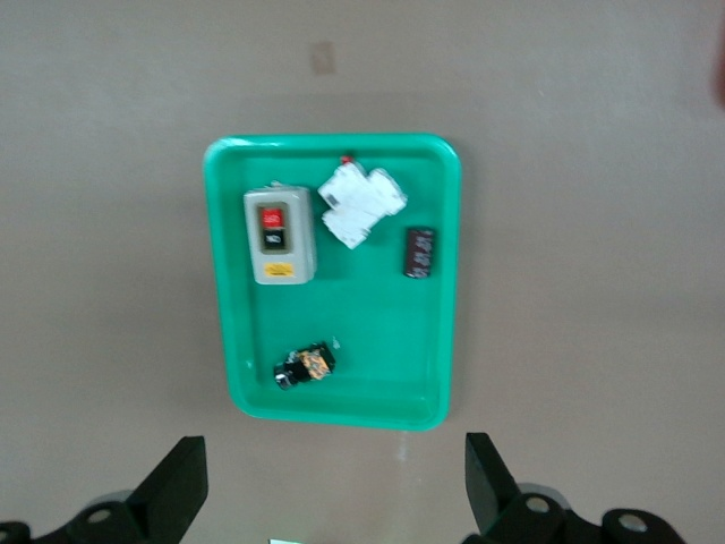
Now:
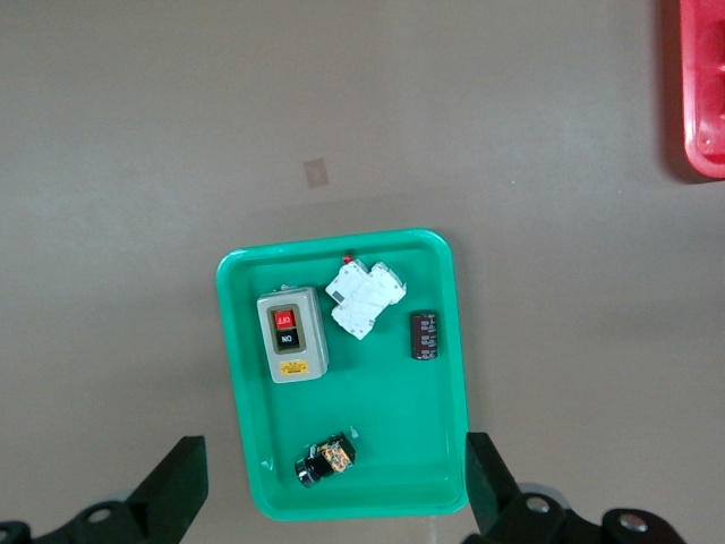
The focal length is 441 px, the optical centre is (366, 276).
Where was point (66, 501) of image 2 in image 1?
[52, 374]
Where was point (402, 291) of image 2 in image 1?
[402, 203]
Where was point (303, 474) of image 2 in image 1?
[280, 377]
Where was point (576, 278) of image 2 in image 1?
[591, 210]
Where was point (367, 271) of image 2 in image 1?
[366, 176]
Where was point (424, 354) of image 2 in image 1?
[416, 272]
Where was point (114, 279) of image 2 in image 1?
[98, 156]
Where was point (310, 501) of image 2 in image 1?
[286, 403]
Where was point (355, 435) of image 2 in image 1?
[336, 346]
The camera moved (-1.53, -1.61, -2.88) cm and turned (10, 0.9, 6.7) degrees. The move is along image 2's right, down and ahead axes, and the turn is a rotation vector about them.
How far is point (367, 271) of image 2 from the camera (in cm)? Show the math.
Same point in image 1: (366, 176)
Lens distortion: small
Without the rotation = (366, 176) rotated by (-10, -0.9, -6.7) degrees = (352, 255)
Shift in y = 255 - 271 = -16 px
Pixels from centre = 255 - 276 = -21 px
Depth = (focal length × move down - pixels from centre × move ahead) / shift = (441 × (-1.61) - (-21) × (-2.88)) / (-16) = (-710.01 - 60.48) / (-16) = -770.49 / (-16) = 48.2 cm
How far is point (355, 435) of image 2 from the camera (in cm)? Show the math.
Same point in image 1: (336, 346)
Lens distortion: small
Without the rotation = (336, 346) rotated by (-10, -0.9, -6.7) degrees = (341, 432)
Shift in x = 341 - 355 = -14 px
Pixels from centre = 341 - 366 = -25 px
Depth = (focal length × move right - pixels from centre × move ahead) / shift = (441 × (-1.53) - (-25) × (-2.88)) / (-14) = (-674.73 - 72) / (-14) = -746.73 / (-14) = 53.3 cm
